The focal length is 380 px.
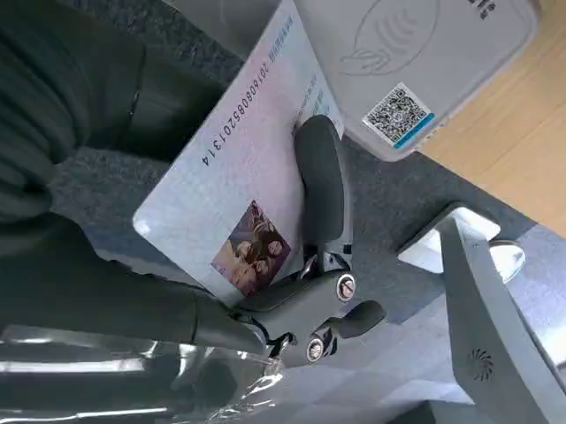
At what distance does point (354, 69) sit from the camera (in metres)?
0.14

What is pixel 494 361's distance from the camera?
3.388 feet

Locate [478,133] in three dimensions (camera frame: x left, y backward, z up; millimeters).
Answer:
(-111, -207, 44)

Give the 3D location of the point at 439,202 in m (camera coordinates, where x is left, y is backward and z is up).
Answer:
(-0.558, -1.321, 0.033)

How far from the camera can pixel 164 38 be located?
847 millimetres

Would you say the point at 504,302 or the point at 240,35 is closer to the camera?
the point at 240,35

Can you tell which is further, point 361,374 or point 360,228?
point 361,374

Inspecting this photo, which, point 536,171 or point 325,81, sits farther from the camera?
point 536,171

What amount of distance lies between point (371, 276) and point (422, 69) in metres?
1.55

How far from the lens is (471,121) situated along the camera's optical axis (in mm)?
201

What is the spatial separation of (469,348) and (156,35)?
1.19 meters

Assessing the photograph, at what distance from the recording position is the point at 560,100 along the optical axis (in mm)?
196

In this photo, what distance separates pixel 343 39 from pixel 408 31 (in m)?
0.02

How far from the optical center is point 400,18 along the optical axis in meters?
0.13

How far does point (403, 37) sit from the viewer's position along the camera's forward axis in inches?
5.40

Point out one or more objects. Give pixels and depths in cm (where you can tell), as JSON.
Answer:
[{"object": "white card reader", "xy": [411, 53], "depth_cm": 14.2}, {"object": "pale ID card", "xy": [238, 189]}]

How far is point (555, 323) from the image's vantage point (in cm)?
212.5

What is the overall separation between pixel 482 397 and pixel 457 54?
3.898 feet
